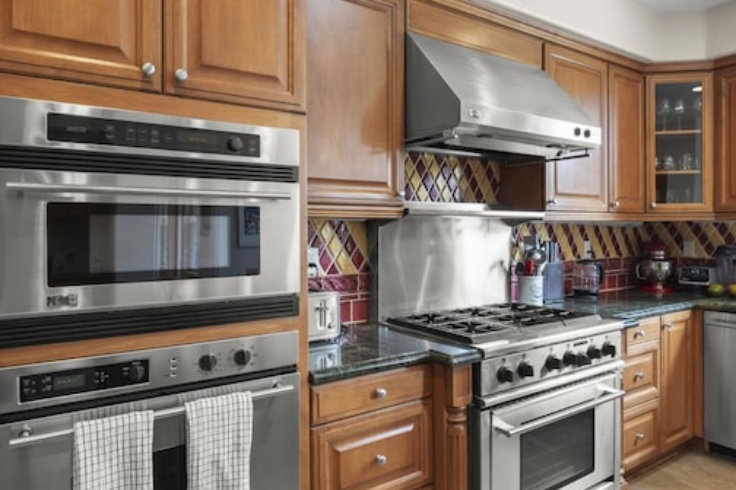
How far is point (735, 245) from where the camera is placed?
11.4 feet

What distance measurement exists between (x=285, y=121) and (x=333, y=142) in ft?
1.40

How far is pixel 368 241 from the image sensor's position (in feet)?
8.14

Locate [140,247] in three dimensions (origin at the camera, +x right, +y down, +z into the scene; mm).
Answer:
(-589, 5, 1389)

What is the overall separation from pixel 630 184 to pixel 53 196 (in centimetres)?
305

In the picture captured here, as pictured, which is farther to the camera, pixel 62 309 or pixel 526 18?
pixel 526 18

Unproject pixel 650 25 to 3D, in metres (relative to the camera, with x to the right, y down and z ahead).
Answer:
(1.77, -1.38, 3.20)

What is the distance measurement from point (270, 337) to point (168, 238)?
0.41 metres

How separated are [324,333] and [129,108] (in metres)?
1.09

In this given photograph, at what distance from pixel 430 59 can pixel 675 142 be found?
2049mm

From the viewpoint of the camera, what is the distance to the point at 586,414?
235 centimetres

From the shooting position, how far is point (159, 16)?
1405 mm

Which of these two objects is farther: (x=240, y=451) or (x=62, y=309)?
(x=240, y=451)

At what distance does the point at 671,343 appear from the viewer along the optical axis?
2.97 meters

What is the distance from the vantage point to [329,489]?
1742 millimetres

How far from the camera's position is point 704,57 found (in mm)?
3209

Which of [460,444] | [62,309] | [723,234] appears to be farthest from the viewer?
[723,234]

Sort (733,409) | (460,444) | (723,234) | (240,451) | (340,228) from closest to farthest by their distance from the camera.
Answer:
1. (240,451)
2. (460,444)
3. (340,228)
4. (733,409)
5. (723,234)

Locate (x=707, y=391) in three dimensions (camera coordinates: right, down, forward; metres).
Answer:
(2.02, 0.87, 3.11)

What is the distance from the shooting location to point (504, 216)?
2662mm

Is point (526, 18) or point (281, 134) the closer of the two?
point (281, 134)

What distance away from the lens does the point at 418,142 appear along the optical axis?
225cm

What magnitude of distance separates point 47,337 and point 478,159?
7.31 ft
